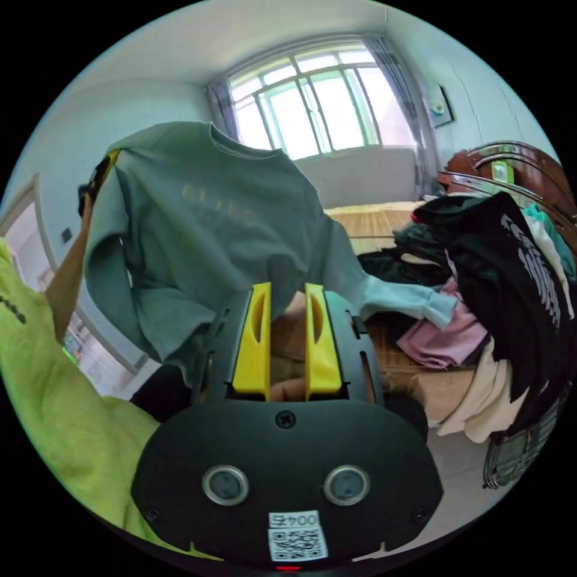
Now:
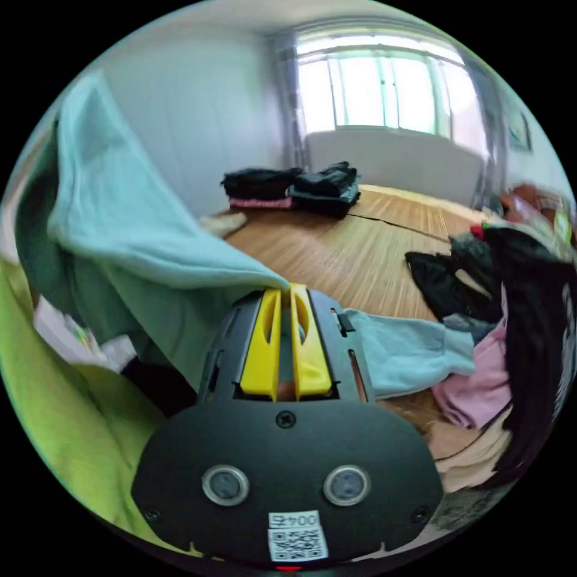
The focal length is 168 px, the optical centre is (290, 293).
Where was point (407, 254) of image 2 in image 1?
[358, 256]
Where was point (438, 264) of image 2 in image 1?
[385, 257]
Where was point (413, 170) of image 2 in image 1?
[354, 185]
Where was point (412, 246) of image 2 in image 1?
[361, 249]
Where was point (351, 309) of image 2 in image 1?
hidden
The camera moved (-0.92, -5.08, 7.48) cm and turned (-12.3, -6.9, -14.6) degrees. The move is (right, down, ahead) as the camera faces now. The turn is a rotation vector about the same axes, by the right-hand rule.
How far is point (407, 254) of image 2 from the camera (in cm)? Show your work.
In image 1: (358, 256)
Lens distortion: too large to triangulate
Depth ≈ 40.1 cm
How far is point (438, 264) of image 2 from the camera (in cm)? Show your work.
In image 1: (385, 257)
Lens distortion: too large to triangulate
Depth ≈ 34.9 cm
